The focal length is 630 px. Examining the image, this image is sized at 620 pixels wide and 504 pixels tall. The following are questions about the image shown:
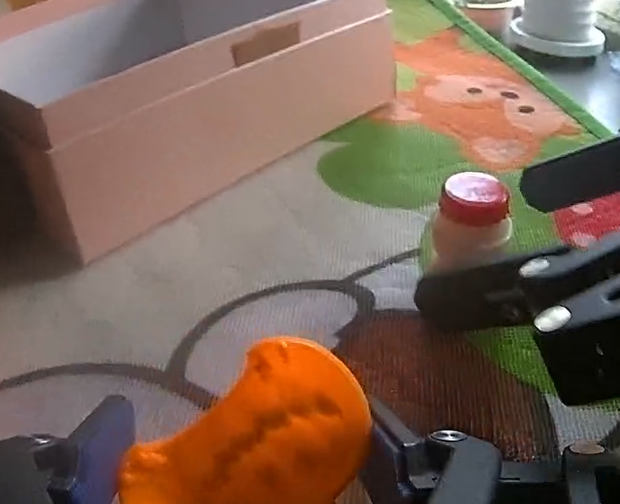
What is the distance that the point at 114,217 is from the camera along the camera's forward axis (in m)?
0.24

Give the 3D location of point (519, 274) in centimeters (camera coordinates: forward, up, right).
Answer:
(14.5, -0.5, 5.0)

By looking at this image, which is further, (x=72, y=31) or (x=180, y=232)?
(x=72, y=31)

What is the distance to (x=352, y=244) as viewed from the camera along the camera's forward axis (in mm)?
240

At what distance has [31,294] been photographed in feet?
0.73

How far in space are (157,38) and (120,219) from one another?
23.9cm

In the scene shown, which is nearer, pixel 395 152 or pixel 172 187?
pixel 172 187

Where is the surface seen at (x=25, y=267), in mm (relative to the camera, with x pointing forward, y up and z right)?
(238, -6, -114)

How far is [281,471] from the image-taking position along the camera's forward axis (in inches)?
4.67

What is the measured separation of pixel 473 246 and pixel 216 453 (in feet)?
0.32

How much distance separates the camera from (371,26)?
0.996 feet

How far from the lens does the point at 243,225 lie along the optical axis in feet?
0.83

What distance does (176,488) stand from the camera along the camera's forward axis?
0.12 m

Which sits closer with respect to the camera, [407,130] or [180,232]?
[180,232]

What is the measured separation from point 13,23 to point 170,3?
0.395 ft

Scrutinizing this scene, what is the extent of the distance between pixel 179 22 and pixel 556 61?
5.457 ft

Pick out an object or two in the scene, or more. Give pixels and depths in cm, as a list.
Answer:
- play mat [152,316]: 21.3 cm
- orange plastic shell [249,464]: 12.0 cm

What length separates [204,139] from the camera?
255 millimetres
